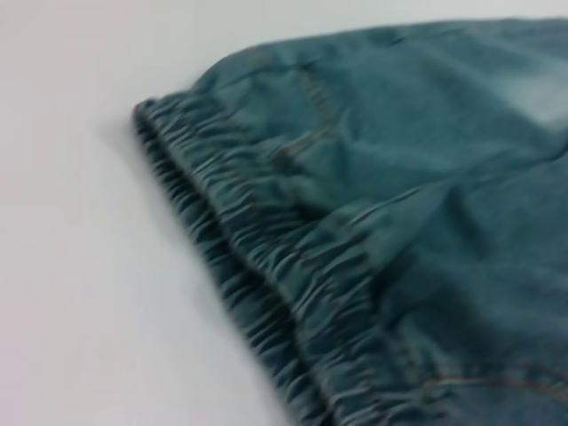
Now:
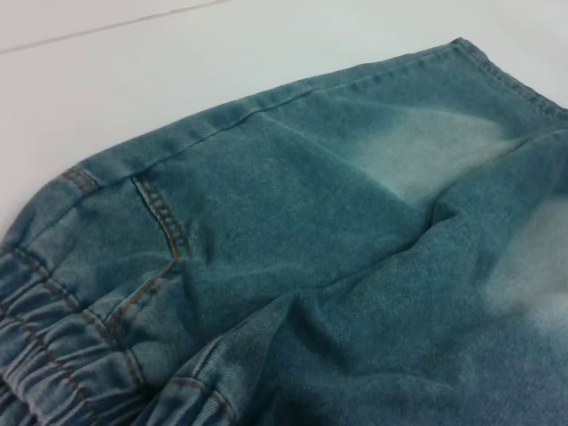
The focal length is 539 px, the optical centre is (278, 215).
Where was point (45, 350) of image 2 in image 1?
[224, 163]
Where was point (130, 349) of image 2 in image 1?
[290, 176]
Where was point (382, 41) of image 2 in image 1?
[536, 4]
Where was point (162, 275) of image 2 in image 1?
[319, 135]
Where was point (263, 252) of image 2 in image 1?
[405, 141]
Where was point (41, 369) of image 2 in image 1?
[220, 174]
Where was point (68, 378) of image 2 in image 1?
[241, 185]
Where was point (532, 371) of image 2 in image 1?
out of view
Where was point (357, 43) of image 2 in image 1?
[510, 2]
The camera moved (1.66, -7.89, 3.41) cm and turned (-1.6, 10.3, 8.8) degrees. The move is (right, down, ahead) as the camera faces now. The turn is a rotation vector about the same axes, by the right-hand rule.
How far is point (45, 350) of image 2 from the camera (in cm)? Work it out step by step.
Match in image 1: (224, 163)
Lens distortion: small
Corrected for the turn = (224, 163) rotated by (1.6, -10.3, -8.8) degrees = (114, 162)
Disparity in y = 162 - 350 = -188 px
Pixels from centre = 162 - 215 = -53 px
Depth = (focal length × move down - pixels from centre × move ahead) / disparity = (539 × (-7.89) - (-53) × 3.41) / (-188) = (-4252.71 - (-180.73)) / (-188) = -4071.98 / (-188) = 21.7 cm
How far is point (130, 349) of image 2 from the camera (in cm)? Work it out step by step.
Match in image 1: (290, 176)
Lens distortion: small
Corrected for the turn = (290, 176) rotated by (1.6, -10.3, -8.8) degrees = (185, 166)
Disparity in y = 166 - 349 = -183 px
Pixels from centre = 166 - 215 = -49 px
Depth = (focal length × move down - pixels from centre × move ahead) / disparity = (539 × (-7.89) - (-49) × 3.41) / (-183) = (-4252.71 - (-167.09)) / (-183) = -4085.62 / (-183) = 22.3 cm
